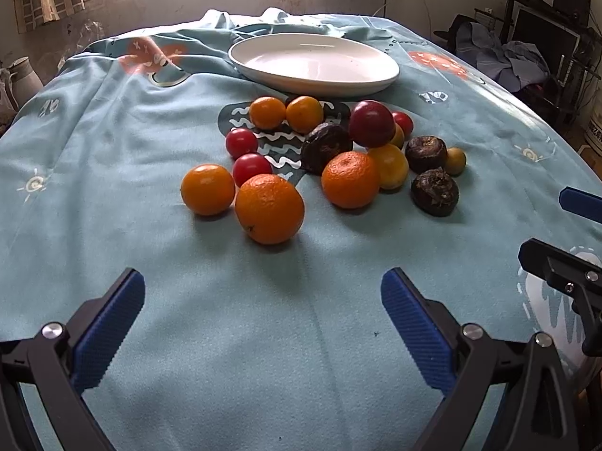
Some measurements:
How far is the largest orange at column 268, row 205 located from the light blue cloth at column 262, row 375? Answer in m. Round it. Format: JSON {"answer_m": 0.10}
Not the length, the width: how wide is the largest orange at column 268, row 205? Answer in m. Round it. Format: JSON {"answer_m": 0.04}
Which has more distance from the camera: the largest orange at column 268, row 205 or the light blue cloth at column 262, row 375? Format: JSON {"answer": "largest orange"}
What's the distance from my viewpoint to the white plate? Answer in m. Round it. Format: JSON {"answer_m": 0.43}
